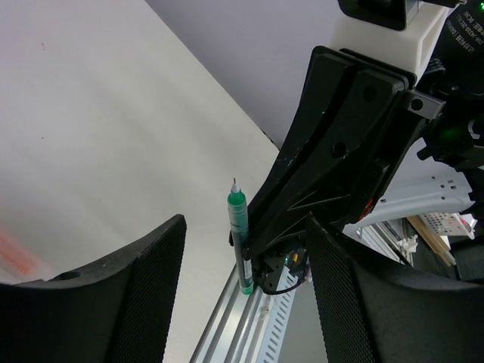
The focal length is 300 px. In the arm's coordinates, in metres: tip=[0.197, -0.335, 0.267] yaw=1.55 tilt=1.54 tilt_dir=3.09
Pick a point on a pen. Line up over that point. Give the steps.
Pen: pixel (236, 200)
Spot straight below the gripper: (241, 220)
Offset right in the picture ≈ -0.010 m
Offset up in the picture ≈ 0.005 m
Picture right, in the arm's axes = (cos(yaw), sin(yaw)) = (cos(1.55), sin(1.55)) = (0.021, 1.000)
Picture up, in the arm's axes = (-sin(yaw), cos(yaw)) = (-1.000, 0.021)
Move = offset right × picture right + offset up × picture up = -0.010 × (0.021, 1.000) + 0.005 × (-1.000, 0.021) = (-0.005, -0.010) m
Goal = tip + move = (0.197, -0.335) + (-0.005, -0.010) = (0.192, -0.345) m
Distance to move = √((-0.005)² + (-0.010)²) = 0.011 m
Lined up already (within 0.02 m)? 0.011 < 0.02, so yes
